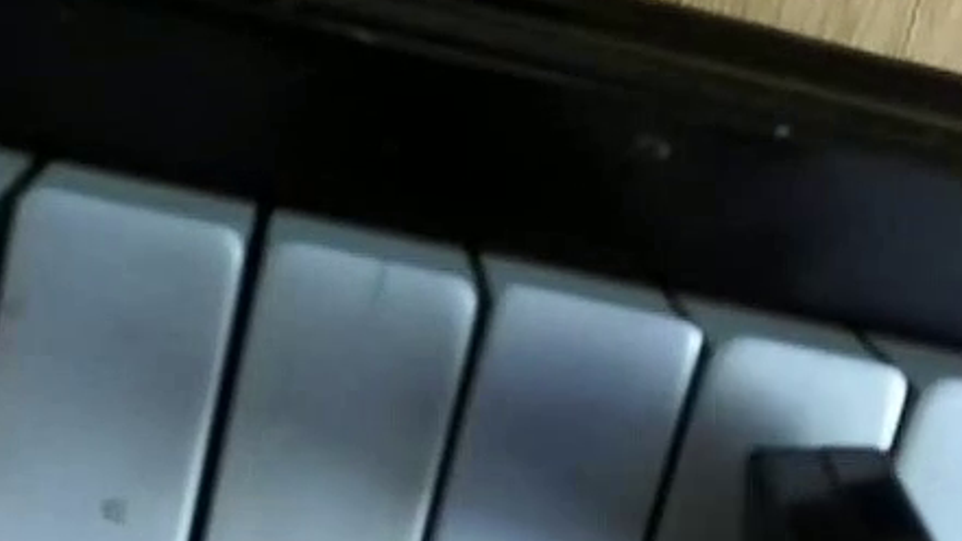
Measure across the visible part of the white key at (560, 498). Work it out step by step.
True size ≈ 2.2 cm
Endpoints: (449, 475), (650, 517)
Size in pixels = √((650 - 449)² + (517 - 475)²) = 205 px
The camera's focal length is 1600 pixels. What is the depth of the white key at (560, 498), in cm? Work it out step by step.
Depth = focal length · true size / size in pixels = 1600 · 2.2 / 205 = 17.2 cm
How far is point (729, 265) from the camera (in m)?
0.181
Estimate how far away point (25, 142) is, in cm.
17.1
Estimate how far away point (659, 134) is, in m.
0.176
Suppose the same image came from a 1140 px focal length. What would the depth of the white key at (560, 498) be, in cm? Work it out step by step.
Depth = focal length · true size / size in pixels = 1140 · 2.2 / 205 = 12.2 cm
